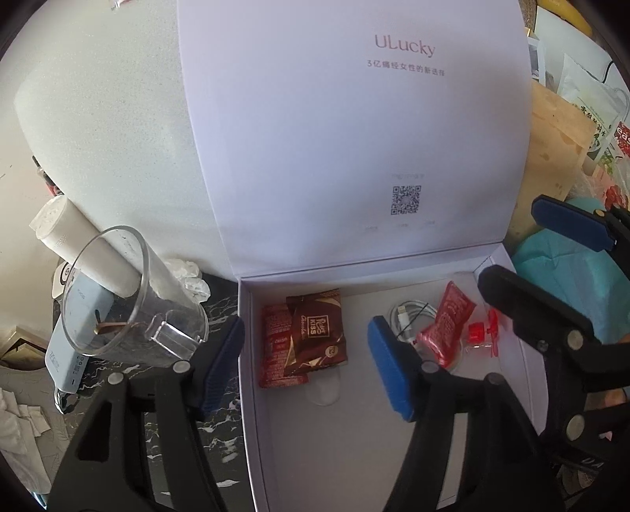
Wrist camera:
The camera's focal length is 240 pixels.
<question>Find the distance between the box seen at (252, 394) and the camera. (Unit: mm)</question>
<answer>That's 135 mm.</answer>
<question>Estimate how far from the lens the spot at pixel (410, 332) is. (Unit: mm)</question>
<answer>Looks like 176 mm.</answer>
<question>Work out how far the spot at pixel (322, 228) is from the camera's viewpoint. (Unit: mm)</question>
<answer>142 mm or so.</answer>
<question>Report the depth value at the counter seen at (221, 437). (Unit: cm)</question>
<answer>It's roughly 14.9 cm from the lens.</answer>
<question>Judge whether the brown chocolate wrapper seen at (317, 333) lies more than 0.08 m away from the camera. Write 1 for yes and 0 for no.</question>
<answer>1</answer>
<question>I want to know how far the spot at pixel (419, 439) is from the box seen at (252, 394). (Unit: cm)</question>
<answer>~11.9 cm</answer>
